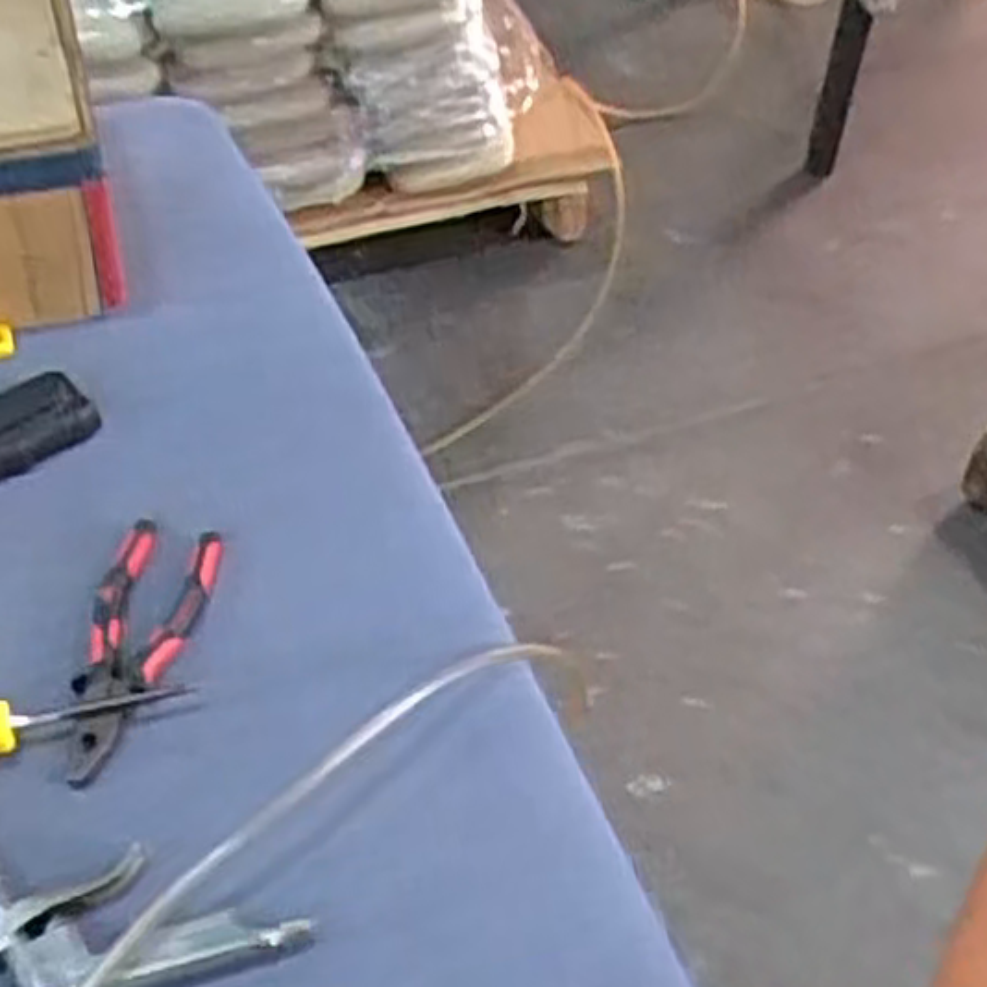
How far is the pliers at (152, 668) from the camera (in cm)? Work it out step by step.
Edge pixels: (212, 530), (70, 785)
Real span parallel to the image plane ≈ 14.5 cm
Apparent span = sqrt((212 - 70)^2 + (785 - 530)^2) = 292 px
Focal length ≈ 1370 px
Depth = focal length * real span / apparent span = 1370 * 14.5 / 292 = 68.0 cm
